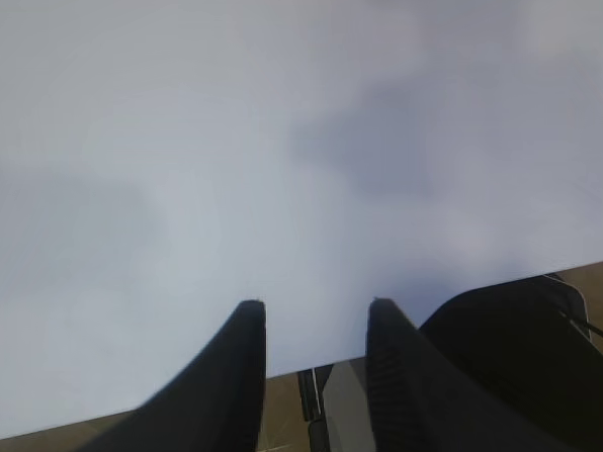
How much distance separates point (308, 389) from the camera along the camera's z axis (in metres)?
0.662

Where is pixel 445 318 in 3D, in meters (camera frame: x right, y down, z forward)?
(0.087, 0.055, 0.302)

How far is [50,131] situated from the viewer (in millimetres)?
285

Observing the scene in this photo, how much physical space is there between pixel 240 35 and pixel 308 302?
162mm

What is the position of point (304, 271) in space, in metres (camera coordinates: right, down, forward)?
(0.002, 0.027, 0.297)

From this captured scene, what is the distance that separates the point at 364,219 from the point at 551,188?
0.115 meters

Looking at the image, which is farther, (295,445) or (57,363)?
(295,445)

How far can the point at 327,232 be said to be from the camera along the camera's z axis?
11.68 inches

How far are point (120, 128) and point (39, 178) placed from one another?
5.3 cm

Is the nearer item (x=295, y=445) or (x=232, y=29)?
(x=232, y=29)

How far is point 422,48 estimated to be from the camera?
29.4 cm

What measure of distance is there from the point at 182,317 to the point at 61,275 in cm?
7.2

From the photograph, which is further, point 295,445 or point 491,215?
point 295,445

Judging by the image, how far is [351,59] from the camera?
0.293 meters

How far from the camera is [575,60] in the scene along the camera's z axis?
29.9 cm

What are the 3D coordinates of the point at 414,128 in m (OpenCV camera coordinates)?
(0.068, -0.058, 0.296)

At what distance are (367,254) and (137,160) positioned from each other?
146 mm

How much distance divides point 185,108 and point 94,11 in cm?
7.4

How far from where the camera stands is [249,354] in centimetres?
9.6

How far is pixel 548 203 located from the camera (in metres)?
0.301

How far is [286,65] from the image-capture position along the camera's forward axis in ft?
0.954
